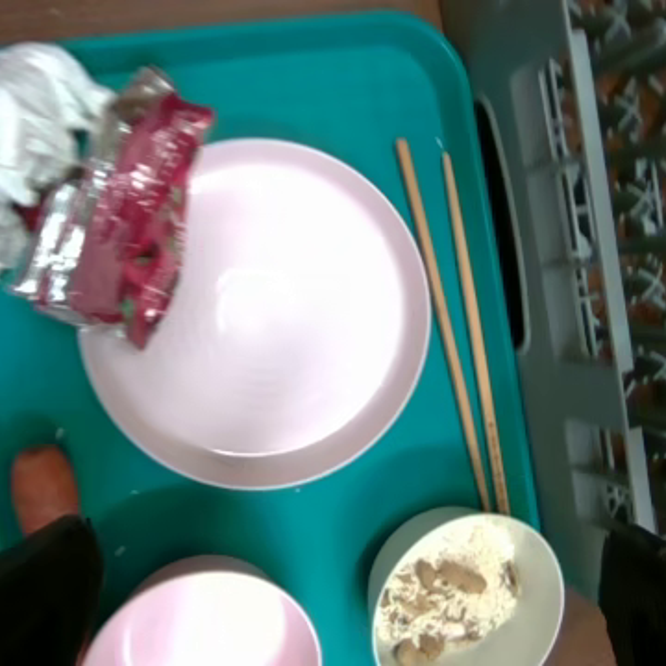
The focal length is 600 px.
Input: What move in the gripper's own frame would carry the fingertips to the white napkin at (2, 148)? Answer in a sentence.
Output: To bring the fingertips to the white napkin at (2, 148), the gripper must move 148 mm to the left, 32 mm up and 190 mm forward.
Input: How big is the sideways gap from the hand to the white plate at (261, 315), and which way? Answer in a sentence.
Output: Measured sideways from the fingers, the position of the white plate at (261, 315) is 51 mm to the left.
Input: Forward distance along the gripper's axis, fingertips to the red wrapper at (121, 222)? Answer in a sentence.
Output: The forward offset of the red wrapper at (121, 222) from the gripper's fingertips along the gripper's axis is 194 mm.
Input: How deep is the white plate at (261, 315) relative to the fingertips, in the gripper's pointing direction? Answer in a sentence.
Output: Along where the gripper points, the separation between its tips and the white plate at (261, 315) is 236 mm.
Input: The red wrapper at (121, 222) sits on which side of the fingers, left or right? Answer in a sentence.
Output: From the hand's current position, the red wrapper at (121, 222) is to the left.
